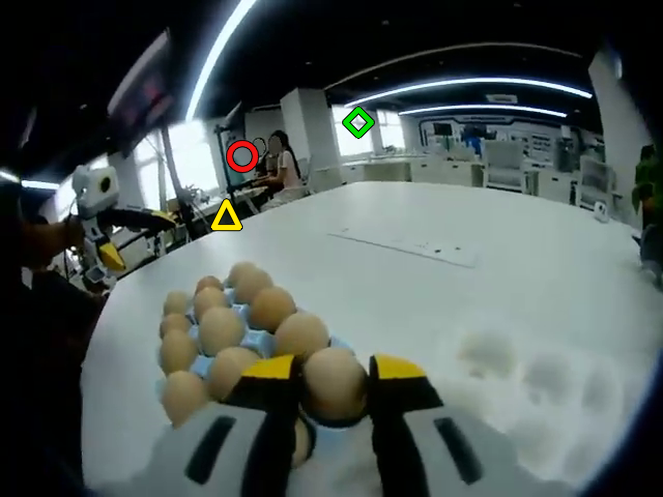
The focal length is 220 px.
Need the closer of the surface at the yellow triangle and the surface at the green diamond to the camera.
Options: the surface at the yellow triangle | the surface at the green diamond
the surface at the yellow triangle
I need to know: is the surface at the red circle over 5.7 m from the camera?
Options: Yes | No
No
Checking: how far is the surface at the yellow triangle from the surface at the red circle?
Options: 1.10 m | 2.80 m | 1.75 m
2.80 m
